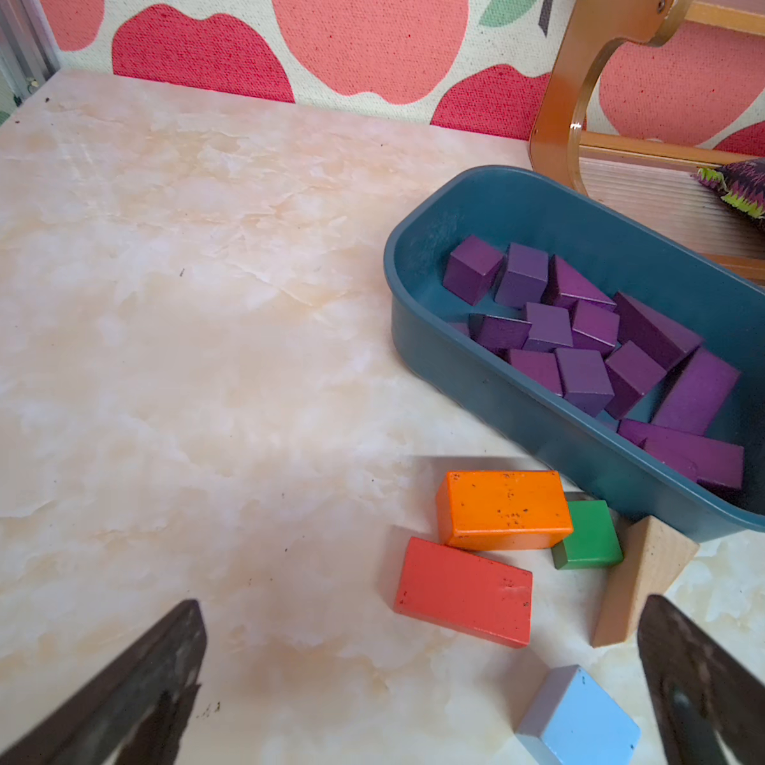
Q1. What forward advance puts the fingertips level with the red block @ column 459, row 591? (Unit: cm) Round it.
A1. 7 cm from the fingertips.

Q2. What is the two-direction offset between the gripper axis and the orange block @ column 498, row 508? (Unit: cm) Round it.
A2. Go 4 cm right and 6 cm down.

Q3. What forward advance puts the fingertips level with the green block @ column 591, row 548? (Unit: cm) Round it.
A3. 9 cm from the fingertips.

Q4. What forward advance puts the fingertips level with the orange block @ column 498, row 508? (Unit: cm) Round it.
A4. 9 cm from the fingertips.

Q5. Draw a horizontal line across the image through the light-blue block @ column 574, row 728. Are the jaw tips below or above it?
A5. The jaw tips appear above the light-blue block @ column 574, row 728 in the image.

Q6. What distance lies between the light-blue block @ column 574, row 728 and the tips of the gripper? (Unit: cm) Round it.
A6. 11 cm.

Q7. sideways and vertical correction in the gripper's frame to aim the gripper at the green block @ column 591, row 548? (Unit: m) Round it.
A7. Move the gripper 0.09 m right and 0.08 m down.

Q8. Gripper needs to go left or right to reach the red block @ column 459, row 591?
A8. Easy: right.

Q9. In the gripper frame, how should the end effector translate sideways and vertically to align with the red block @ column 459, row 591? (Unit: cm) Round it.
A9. The alignment correction needed for the red block @ column 459, row 591 in the gripper's frame is 2 cm right and 8 cm down.

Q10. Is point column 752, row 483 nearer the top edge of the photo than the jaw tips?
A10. Yes.

